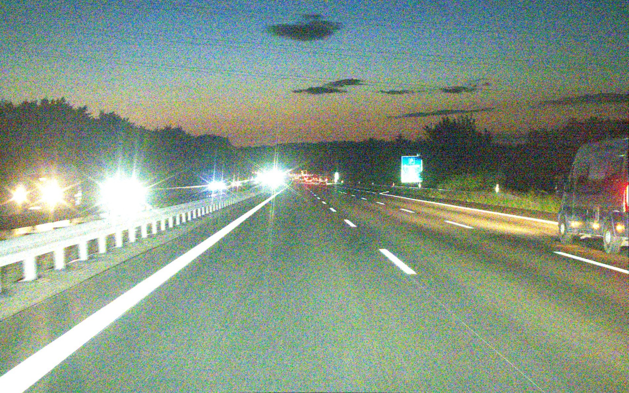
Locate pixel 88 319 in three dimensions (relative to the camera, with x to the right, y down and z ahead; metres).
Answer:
(-2.38, 1.34, 11.94)

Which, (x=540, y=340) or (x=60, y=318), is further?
(x=60, y=318)

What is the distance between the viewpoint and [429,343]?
34.3 ft

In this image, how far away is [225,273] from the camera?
18.0 metres

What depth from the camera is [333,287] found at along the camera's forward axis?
1582 cm

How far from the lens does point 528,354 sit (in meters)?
9.89

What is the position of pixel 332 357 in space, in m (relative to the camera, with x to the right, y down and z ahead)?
(0.17, 1.39, 9.50)

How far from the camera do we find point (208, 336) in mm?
10821

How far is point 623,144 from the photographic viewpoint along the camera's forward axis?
23.8m

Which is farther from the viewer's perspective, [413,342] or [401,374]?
[413,342]

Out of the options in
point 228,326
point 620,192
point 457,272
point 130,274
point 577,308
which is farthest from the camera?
point 620,192

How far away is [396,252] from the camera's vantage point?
23226 mm

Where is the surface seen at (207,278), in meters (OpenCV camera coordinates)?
(-1.58, 1.28, 16.91)

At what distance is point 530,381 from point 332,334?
113 inches

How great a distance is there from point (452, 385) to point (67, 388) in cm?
282

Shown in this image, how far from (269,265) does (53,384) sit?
11301mm

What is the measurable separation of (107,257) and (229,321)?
9651mm

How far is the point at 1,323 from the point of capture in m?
11.6

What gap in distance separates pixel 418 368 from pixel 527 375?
0.87m

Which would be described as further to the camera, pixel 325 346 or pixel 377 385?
pixel 325 346

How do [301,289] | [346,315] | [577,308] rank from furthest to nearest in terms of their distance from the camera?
[301,289] > [577,308] > [346,315]

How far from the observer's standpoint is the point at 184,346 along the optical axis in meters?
10.1

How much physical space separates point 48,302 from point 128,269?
4.47 meters
